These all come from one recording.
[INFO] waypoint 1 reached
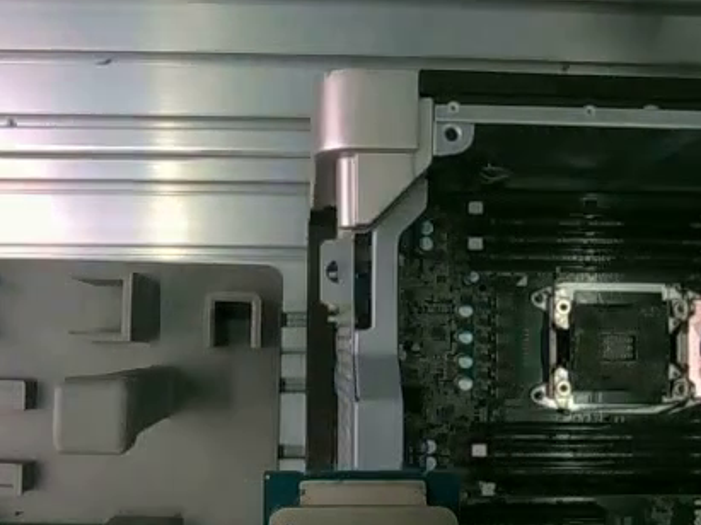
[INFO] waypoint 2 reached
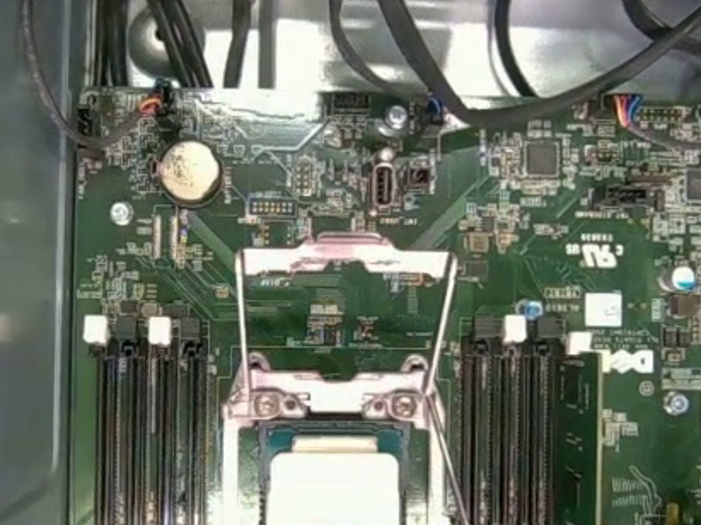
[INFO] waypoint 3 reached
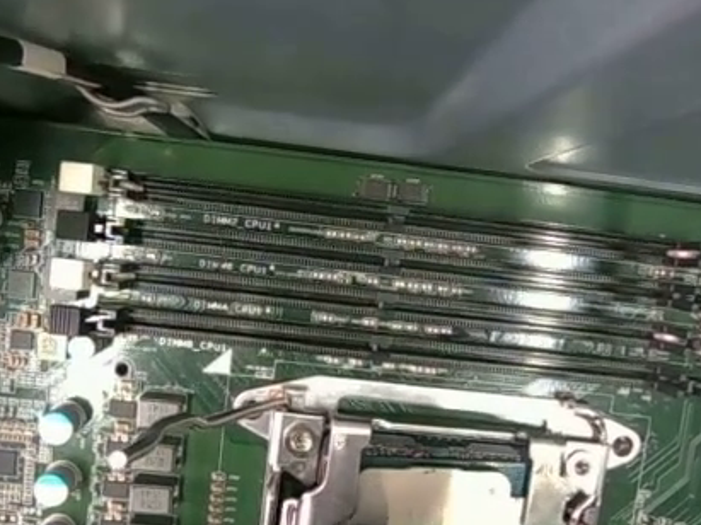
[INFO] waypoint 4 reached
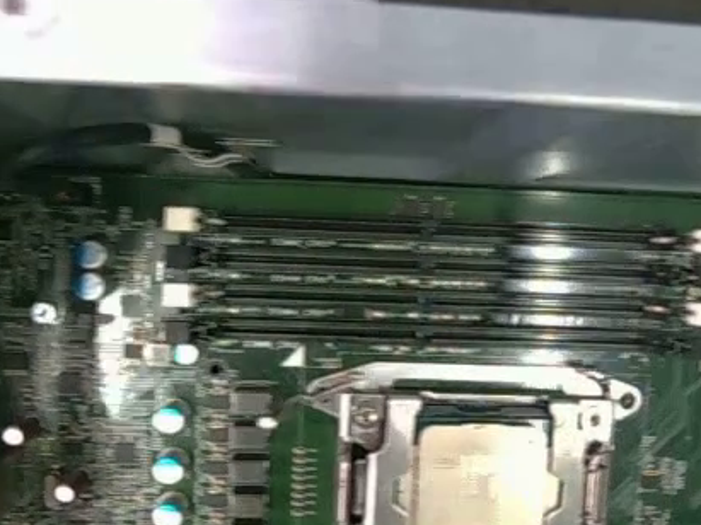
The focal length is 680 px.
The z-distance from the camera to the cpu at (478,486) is 200 mm.
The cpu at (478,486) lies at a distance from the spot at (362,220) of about 87 mm.
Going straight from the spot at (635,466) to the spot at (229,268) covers 141 mm.
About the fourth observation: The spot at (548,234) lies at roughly 206 mm from the camera.
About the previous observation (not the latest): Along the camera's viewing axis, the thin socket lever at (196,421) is 161 mm out.
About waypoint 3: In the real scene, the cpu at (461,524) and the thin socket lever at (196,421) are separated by 69 mm, point to point.
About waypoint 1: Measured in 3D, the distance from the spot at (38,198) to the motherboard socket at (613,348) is 353 mm.
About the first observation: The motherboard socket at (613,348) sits 396 mm from the camera.
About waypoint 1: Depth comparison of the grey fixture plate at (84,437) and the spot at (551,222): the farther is the spot at (551,222).
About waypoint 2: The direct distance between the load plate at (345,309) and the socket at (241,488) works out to 71 mm.
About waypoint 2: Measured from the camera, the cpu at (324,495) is 221 mm away.
